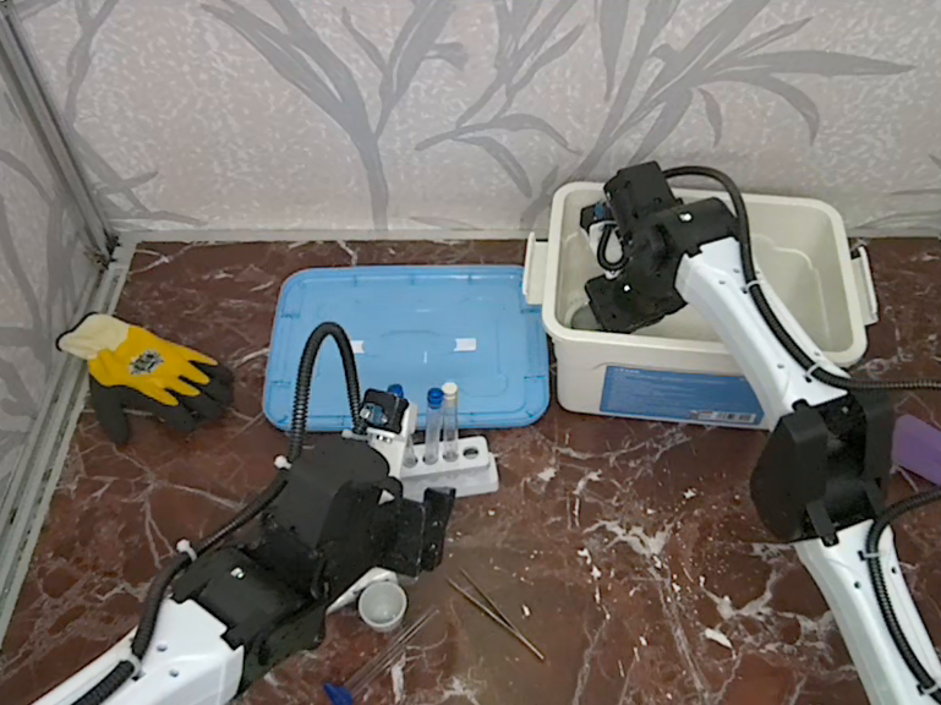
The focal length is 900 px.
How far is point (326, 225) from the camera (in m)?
1.285
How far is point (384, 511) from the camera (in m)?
0.730
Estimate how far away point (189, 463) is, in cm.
102.7
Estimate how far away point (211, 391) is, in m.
1.061
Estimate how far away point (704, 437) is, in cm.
104.5
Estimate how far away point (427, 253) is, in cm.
123.7
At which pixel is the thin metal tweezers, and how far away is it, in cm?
(487, 605), 90.3 cm
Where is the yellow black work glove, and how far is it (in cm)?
(135, 376), 107.0 cm
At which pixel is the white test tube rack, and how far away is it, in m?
(464, 465), 0.973 m
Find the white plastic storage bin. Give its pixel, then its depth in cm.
(821, 283), 104.0 cm
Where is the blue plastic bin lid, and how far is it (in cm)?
(482, 332), 113.5 cm
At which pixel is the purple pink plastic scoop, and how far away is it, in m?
(937, 458), 1.019 m
